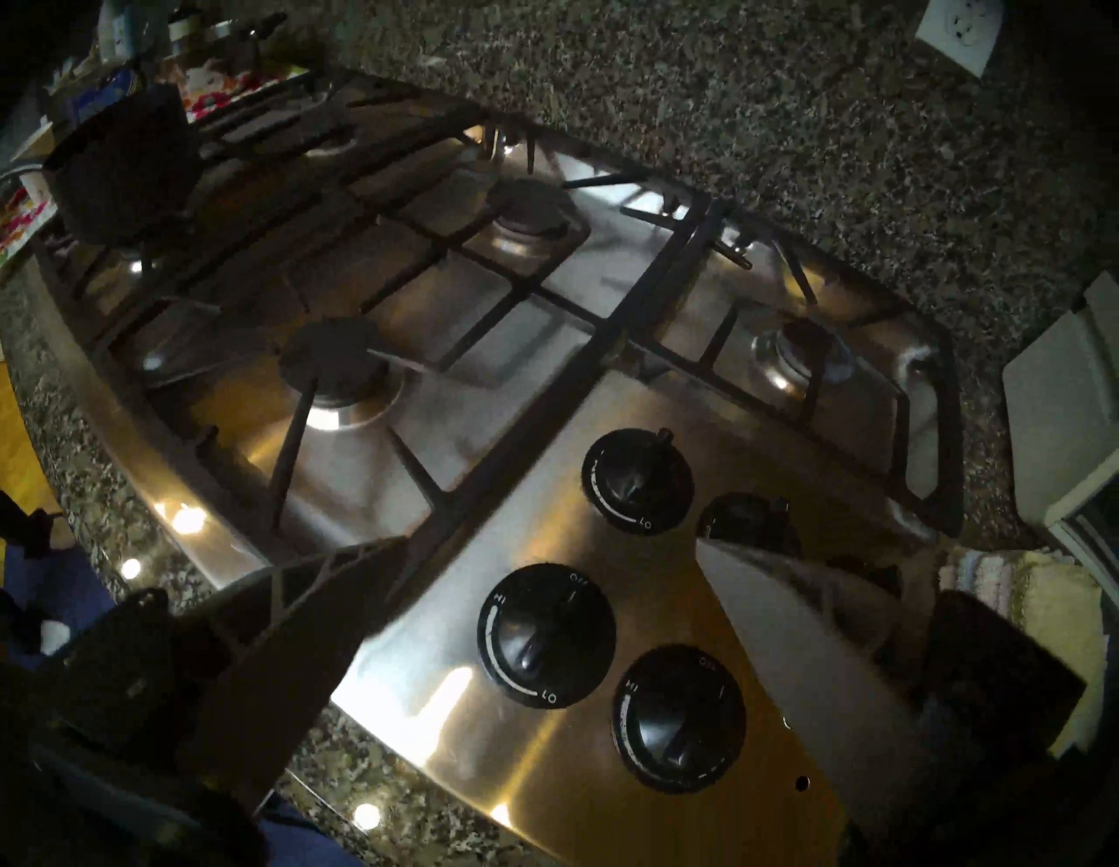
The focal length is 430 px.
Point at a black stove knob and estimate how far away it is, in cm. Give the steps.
Location: (545, 624)
Edges: (497, 585), (597, 685)
Size in pixels = √((597 − 497)² + (685 − 585)²) = 141 px
True size ≈ 6.8 cm
Depth = focal length × true size / size in pixels = 430 × 6.8 / 141 = 20.7 cm
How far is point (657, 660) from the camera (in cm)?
20.2
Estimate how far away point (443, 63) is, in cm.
50.3
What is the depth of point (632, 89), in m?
0.422
